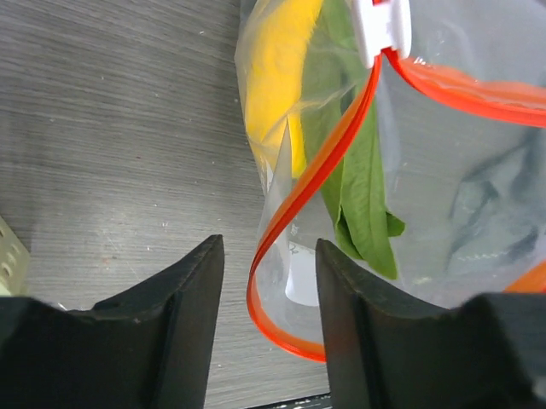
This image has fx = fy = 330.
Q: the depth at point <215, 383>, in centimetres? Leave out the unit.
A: 31.8
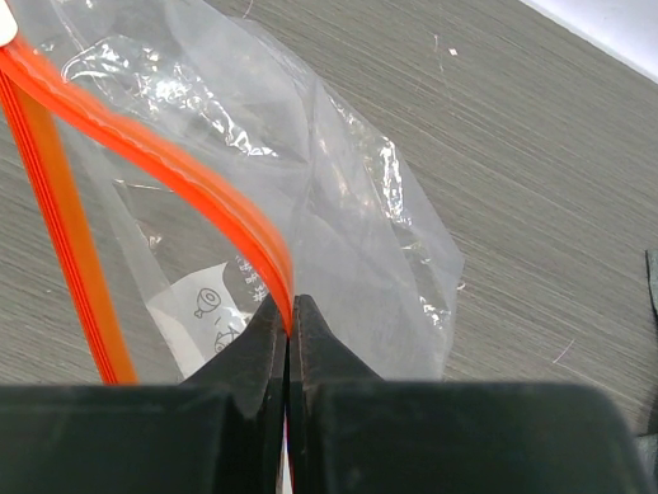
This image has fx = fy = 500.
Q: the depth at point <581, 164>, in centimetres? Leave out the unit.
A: 44.4
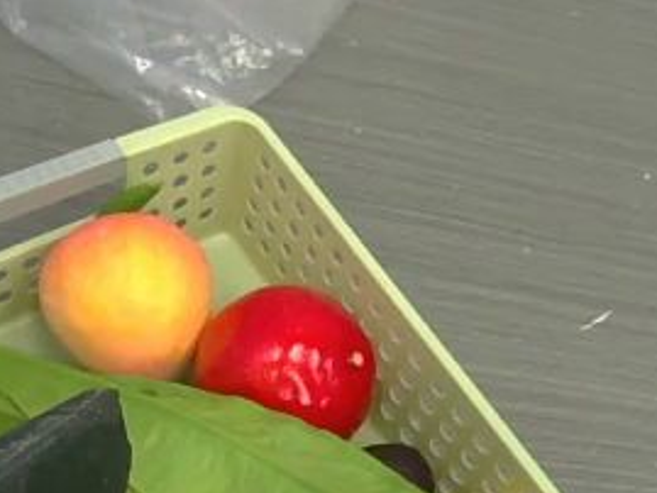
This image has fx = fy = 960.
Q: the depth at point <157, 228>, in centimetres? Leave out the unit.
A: 41.2
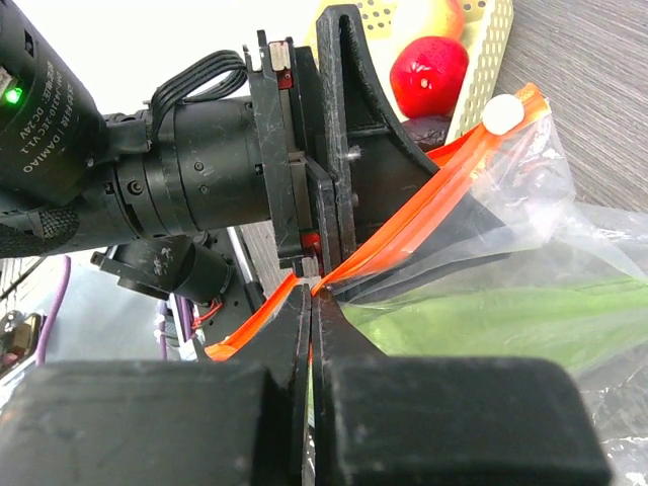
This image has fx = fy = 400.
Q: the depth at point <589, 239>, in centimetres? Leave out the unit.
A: 25.5
